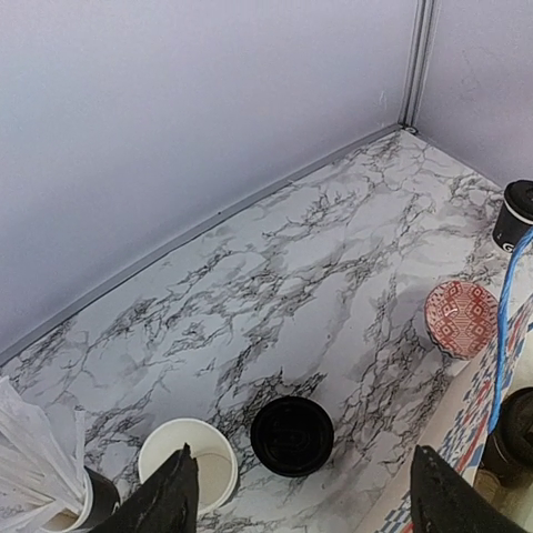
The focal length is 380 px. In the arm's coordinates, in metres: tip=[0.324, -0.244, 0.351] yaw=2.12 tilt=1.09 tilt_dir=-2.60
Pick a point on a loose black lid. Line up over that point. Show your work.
Loose black lid: at (291, 435)
Where the gripper would land: (301, 510)
Error right in the image: about -0.012 m
Error up in the image: about 0.084 m
Image right, in the arm's axes = (cos(yaw), sin(yaw)) = (cos(2.12), sin(2.12)) = (-0.522, 0.853)
Image up, in the arm's axes = (-sin(yaw), cos(yaw)) = (-0.853, -0.522)
Move = error right * image right + error up * image up = -0.012 * (-0.522, 0.853) + 0.084 * (-0.853, -0.522) = (-0.065, -0.054) m
New position = tip + move = (0.324, -0.244) + (-0.065, -0.054) = (0.259, -0.298) m
Length of the move = sqrt((-0.065)^2 + (-0.054)^2) = 0.085 m
Lined up already (within 0.02 m)? 0.085 >= 0.02, so no
